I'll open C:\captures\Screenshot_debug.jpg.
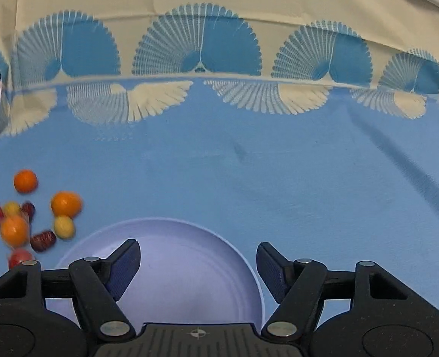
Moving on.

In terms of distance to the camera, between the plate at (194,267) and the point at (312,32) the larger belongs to the point at (312,32).
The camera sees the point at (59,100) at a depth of 53.6 cm.
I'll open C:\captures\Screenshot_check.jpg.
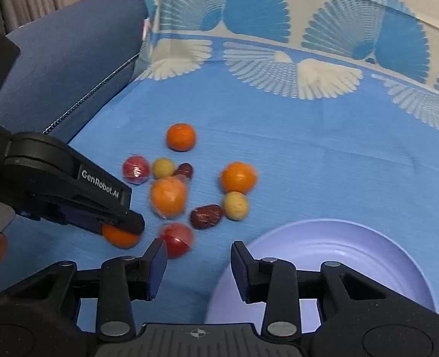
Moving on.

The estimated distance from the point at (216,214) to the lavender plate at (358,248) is 14.3 cm.
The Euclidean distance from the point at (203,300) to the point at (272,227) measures 10.1 cm.
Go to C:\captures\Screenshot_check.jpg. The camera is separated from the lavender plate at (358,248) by 23.8 cm.
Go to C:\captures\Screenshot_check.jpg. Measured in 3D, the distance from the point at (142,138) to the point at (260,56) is 29.5 cm.
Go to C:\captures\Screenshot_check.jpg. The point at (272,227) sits 28.0 cm from the camera.
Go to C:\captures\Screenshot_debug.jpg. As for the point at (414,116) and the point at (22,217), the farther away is the point at (414,116).
